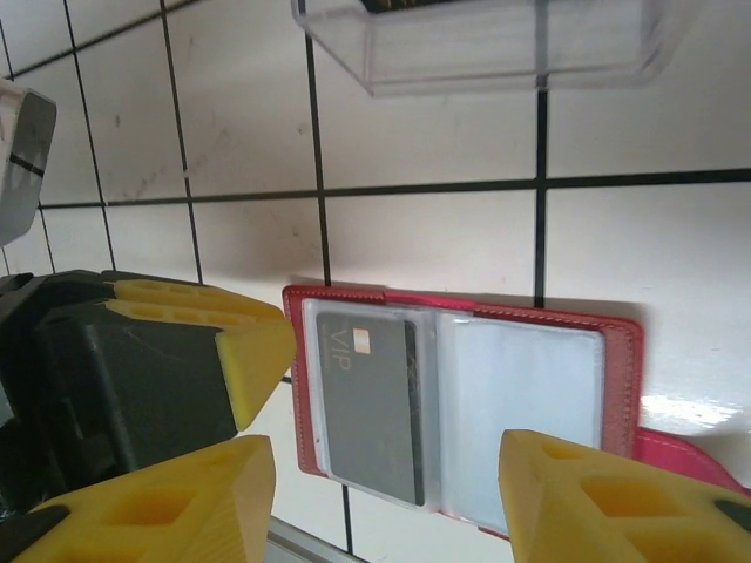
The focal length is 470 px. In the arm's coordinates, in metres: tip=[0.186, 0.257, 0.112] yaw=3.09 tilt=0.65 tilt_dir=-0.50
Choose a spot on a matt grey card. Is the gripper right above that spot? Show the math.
Matt grey card: at (370, 404)
Where the gripper would land: (529, 334)
Offset right in the picture ≈ -0.071 m
Offset up in the picture ≈ -0.044 m
Picture right, in the arm's axes = (cos(yaw), sin(yaw)) = (cos(3.09), sin(3.09)) = (-0.999, 0.052)
Picture up, in the arm's axes = (-sin(yaw), cos(yaw)) = (-0.052, -0.999)
Move = offset right · picture right + offset up · picture up = -0.071 · (-0.999, 0.052) + (-0.044) · (-0.052, -0.999) = (0.073, 0.040) m
Target = tip + move = (0.186, 0.257) + (0.073, 0.040) = (0.259, 0.297) m
Distance to move = √(0.073² + 0.040²) = 0.083 m
Lined up (within 0.02 m)? 0.083 ≥ 0.02, so no
